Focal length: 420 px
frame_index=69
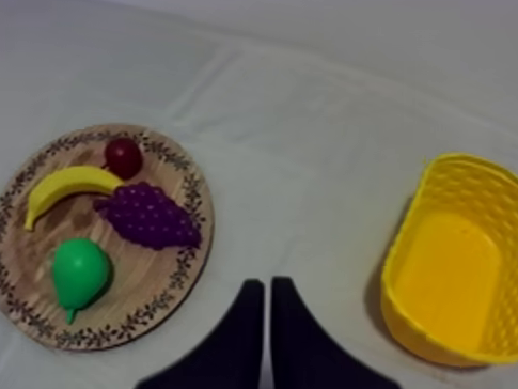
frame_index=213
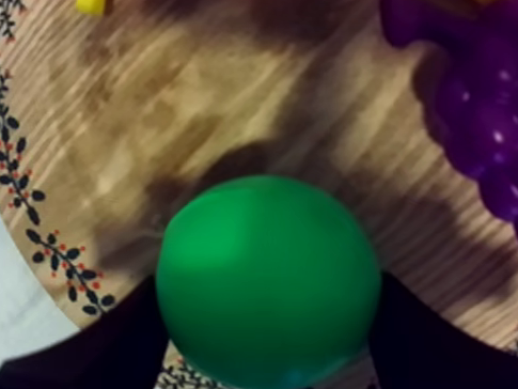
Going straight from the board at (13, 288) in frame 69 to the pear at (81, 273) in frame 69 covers 0.123 m.
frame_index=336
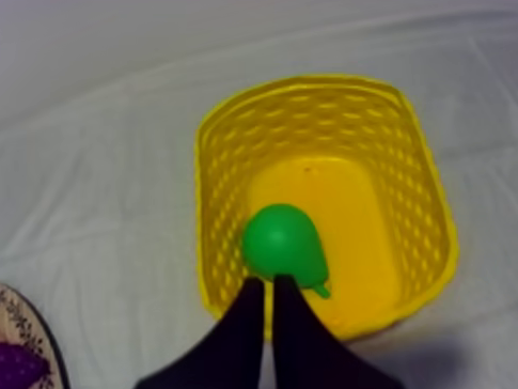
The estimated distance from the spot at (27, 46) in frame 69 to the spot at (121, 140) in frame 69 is 0.380 m.
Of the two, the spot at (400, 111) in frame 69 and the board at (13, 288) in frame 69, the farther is the spot at (400, 111) in frame 69.
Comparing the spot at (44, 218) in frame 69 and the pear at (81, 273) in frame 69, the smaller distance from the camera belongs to the pear at (81, 273) in frame 69.
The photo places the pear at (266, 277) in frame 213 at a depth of 0.096 m.
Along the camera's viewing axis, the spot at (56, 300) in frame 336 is 0.384 m out.
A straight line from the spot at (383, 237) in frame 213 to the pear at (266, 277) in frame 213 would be 0.062 m long.
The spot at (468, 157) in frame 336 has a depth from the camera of 0.404 m.
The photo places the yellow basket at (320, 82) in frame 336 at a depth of 0.350 m.
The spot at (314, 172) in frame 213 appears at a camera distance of 0.140 m.
